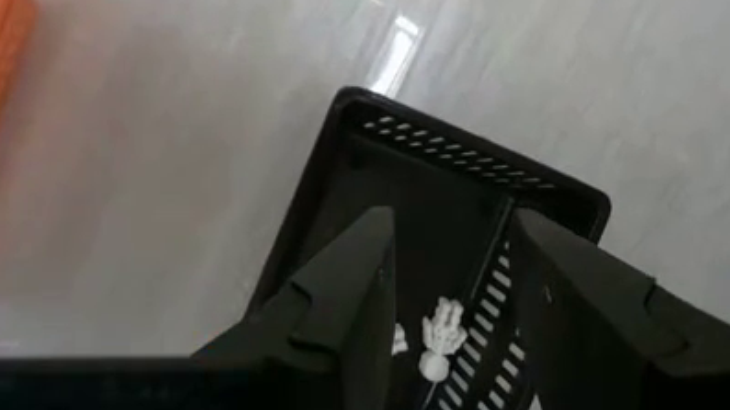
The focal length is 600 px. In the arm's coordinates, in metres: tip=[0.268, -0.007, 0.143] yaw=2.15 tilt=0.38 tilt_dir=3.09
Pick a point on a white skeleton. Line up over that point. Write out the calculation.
White skeleton: pixel (445, 335)
Spot straight below the gripper: (348, 161)
Error right in the picture ≈ 0.040 m
Error up in the picture ≈ -0.075 m
Picture right, in the arm's axes = (cos(yaw), sin(yaw)) = (cos(2.15), sin(2.15)) = (-0.547, 0.837)
Picture up, in the arm's axes = (-sin(yaw), cos(yaw)) = (-0.837, -0.547)
Move = error right × picture right + error up × picture up = 0.040 × (-0.547, 0.837) + (-0.075) × (-0.837, -0.547) = (0.041, 0.075) m
New position = tip + move = (0.268, -0.007) + (0.041, 0.075) = (0.309, 0.068) m
Distance to move = √(0.041² + 0.075²) = 0.085 m
Already lined up (within 0.02 m)? 0.085 ≥ 0.02, so no
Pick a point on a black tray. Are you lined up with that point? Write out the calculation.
Black tray: pixel (392, 159)
Spot straight below the gripper: (348, 161)
Error right in the picture ≈ 0.018 m
Error up in the picture ≈ 0.000 m
Picture right, in the arm's axes = (cos(yaw), sin(yaw)) = (cos(2.15), sin(2.15)) = (-0.547, 0.837)
Picture up, in the arm's axes = (-sin(yaw), cos(yaw)) = (-0.837, -0.547)
Move = error right × picture right + error up × picture up = 0.018 × (-0.547, 0.837) + 0.000 × (-0.837, -0.547) = (-0.010, 0.015) m
New position = tip + move = (0.268, -0.007) + (-0.010, 0.015) = (0.258, 0.008) m
Distance to move = √((-0.010)² + 0.015²) = 0.018 m
Lined up (within 0.02 m)? 0.018 < 0.02, so yes
